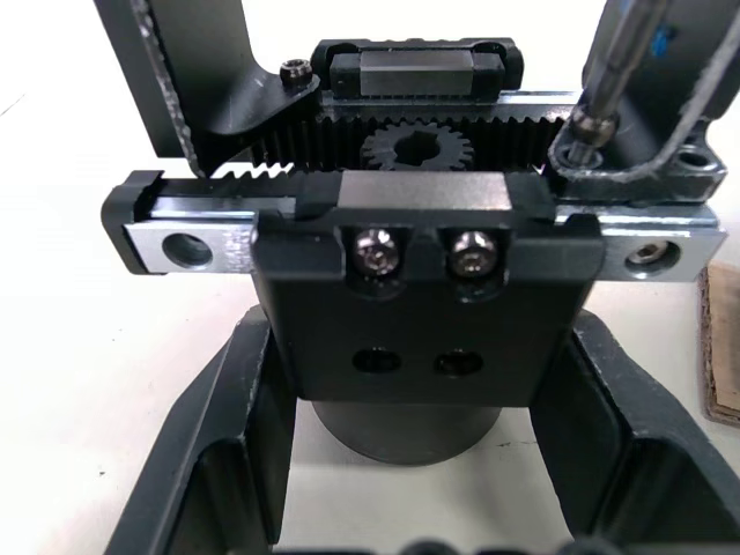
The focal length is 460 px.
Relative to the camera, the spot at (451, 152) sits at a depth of 2.4 inches.
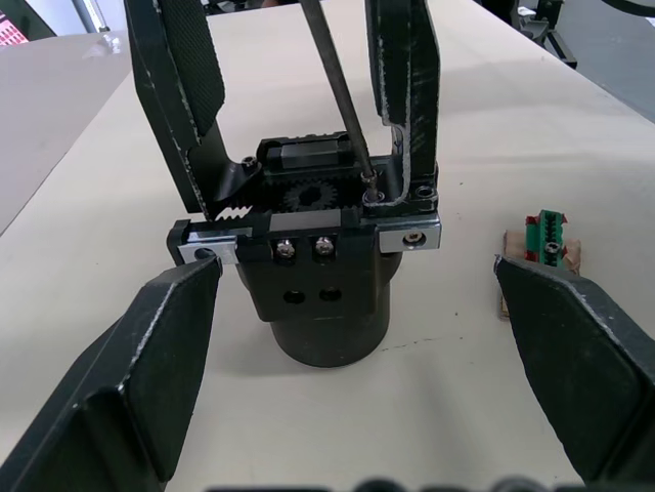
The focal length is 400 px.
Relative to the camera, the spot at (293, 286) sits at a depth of 4.3 inches.
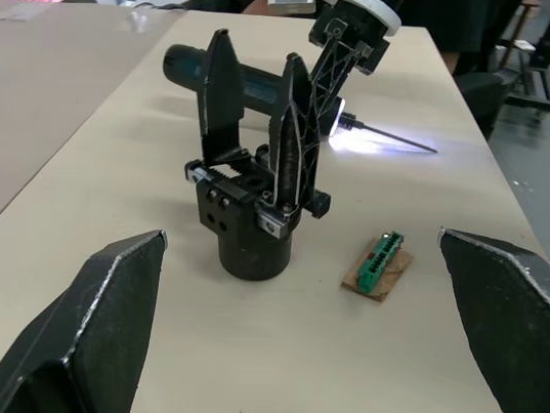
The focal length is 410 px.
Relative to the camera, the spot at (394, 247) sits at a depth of 10.1 inches.
